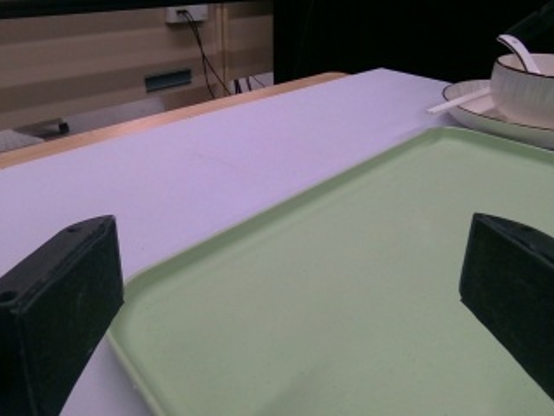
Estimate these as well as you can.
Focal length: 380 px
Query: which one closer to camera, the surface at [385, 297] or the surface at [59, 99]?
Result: The surface at [385, 297].
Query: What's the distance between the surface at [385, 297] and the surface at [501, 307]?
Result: Approx. 0.125 m.
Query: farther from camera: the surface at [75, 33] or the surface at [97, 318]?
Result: The surface at [75, 33].
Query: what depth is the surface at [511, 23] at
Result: Approx. 0.856 m.
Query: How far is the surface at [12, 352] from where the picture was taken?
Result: Approx. 0.054 m.
